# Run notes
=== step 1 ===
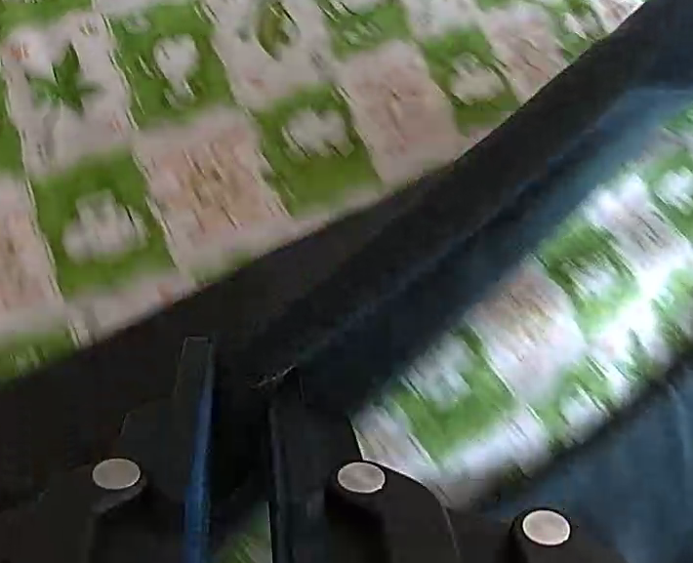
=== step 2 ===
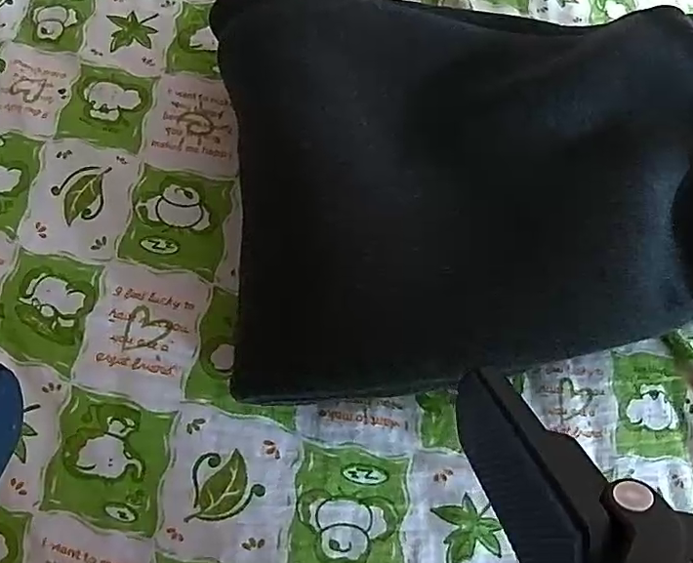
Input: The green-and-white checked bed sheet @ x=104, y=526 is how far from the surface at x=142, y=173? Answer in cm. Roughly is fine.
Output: 14
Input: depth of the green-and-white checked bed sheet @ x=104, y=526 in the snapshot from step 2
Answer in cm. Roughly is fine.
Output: 17
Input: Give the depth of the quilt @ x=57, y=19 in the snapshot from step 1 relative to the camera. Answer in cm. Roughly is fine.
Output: 16
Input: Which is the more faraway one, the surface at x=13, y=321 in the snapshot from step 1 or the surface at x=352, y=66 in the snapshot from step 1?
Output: surface at x=352, y=66 in the snapshot from step 1
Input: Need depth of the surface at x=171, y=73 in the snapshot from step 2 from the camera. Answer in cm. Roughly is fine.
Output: 25
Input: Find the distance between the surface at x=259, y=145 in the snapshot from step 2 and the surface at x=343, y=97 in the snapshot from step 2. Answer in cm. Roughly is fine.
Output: 3
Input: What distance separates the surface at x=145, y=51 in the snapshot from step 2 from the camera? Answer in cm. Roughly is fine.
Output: 25
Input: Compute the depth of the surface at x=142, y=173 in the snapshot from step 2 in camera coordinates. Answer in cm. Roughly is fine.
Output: 23
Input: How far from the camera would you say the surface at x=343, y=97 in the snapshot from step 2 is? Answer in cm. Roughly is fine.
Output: 19
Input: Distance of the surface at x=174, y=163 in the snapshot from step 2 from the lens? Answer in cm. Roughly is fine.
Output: 23
